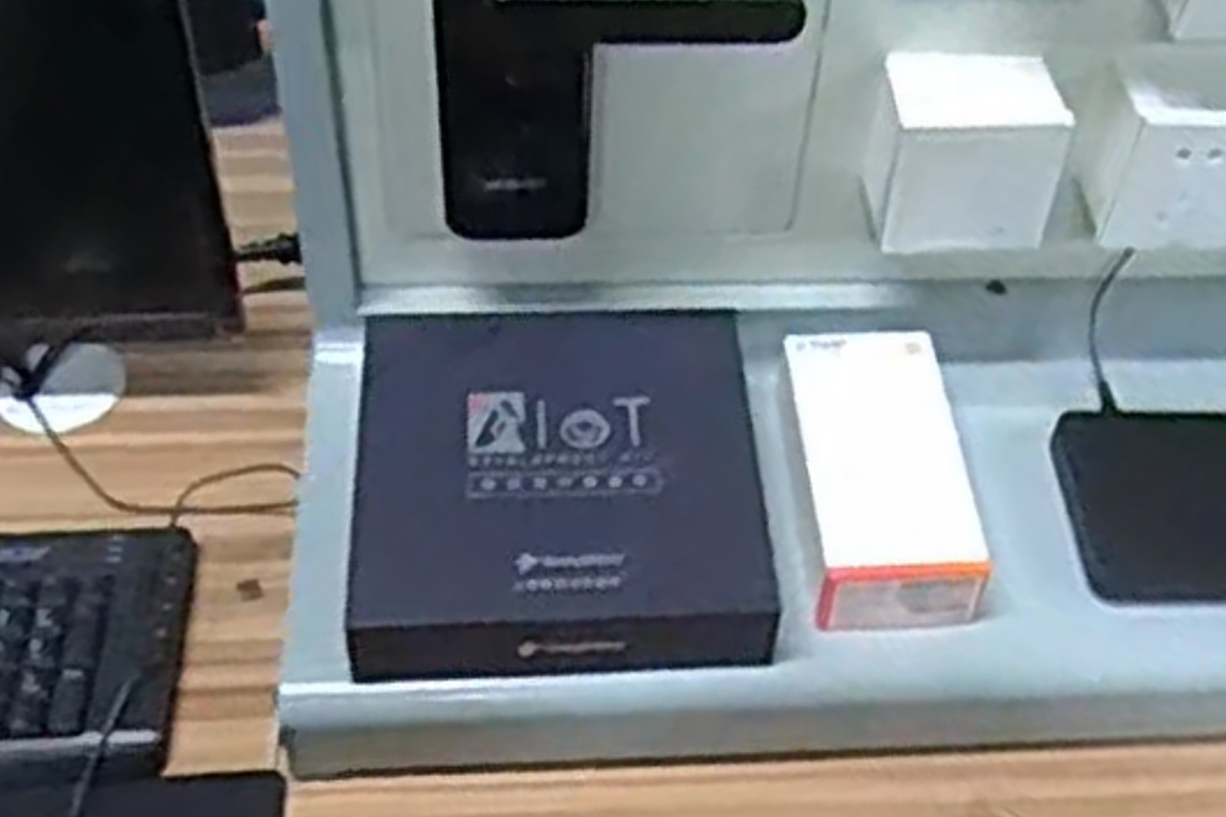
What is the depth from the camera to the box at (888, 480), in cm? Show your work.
Opposite edges: (872, 331), (907, 630)
Physical span across the view ≈ 15.7 cm
Span in pixels = √((907 − 872)² + (630 − 331)²) = 301 px
Focal length ≈ 1580 px
Distance = focal length × physical span ÷ span in pixels = 1580 × 15.7 ÷ 301 = 82.4 cm
